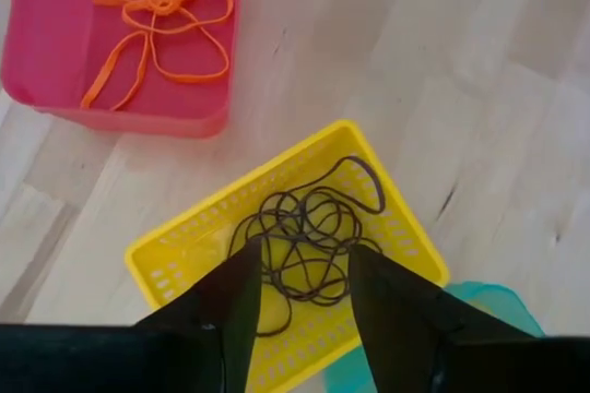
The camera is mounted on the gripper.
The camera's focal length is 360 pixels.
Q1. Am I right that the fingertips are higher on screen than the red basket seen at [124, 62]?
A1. No.

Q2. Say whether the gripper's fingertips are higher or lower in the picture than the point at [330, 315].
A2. Higher.

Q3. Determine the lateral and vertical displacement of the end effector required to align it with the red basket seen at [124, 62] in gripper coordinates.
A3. 4.5 inches left, 2.5 inches up.

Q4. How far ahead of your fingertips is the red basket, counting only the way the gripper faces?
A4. 7.1 inches.

